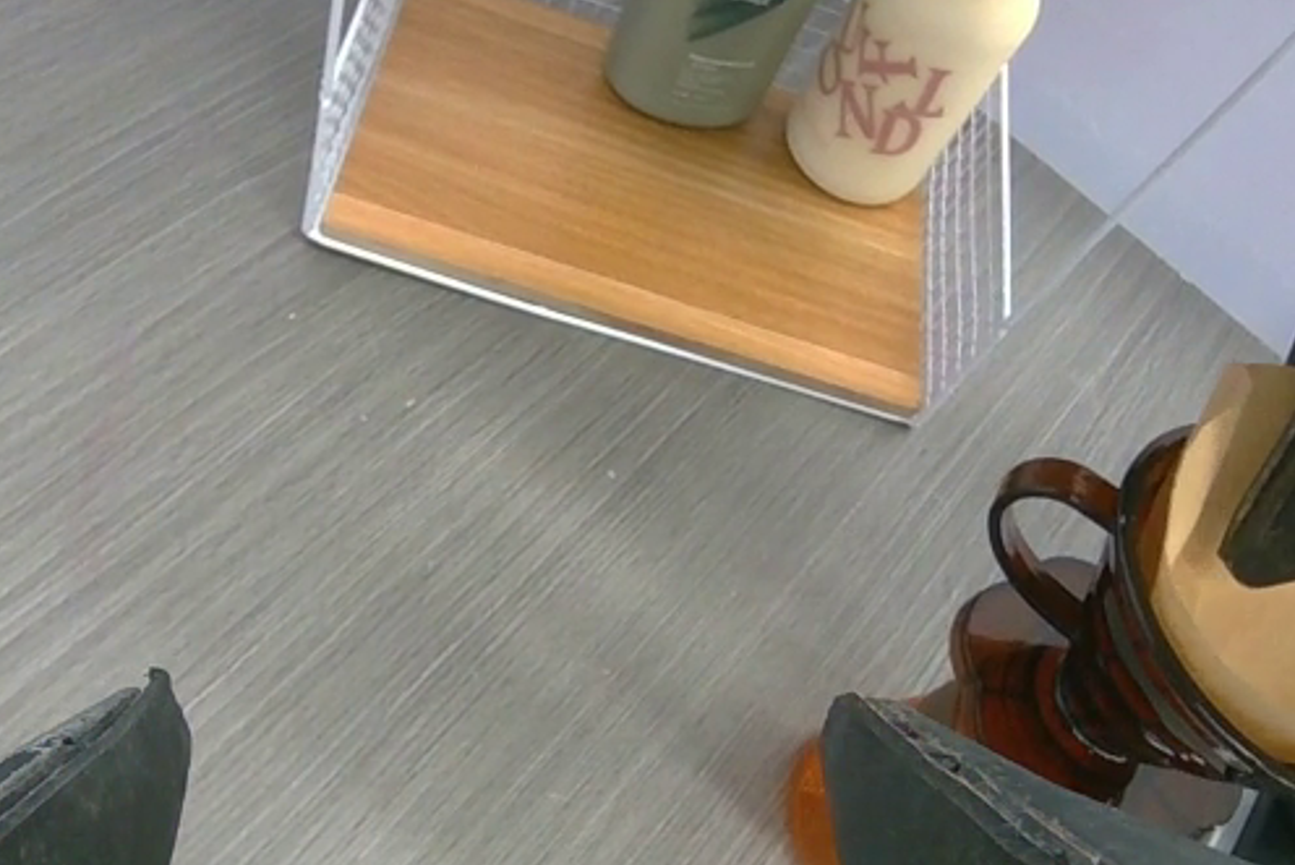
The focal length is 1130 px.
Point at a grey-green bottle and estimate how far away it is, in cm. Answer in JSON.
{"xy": [706, 77], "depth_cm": 54.4}
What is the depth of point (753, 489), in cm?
50.8
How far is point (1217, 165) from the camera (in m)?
0.63
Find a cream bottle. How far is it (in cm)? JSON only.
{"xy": [943, 11], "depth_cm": 49.1}
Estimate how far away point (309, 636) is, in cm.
42.7
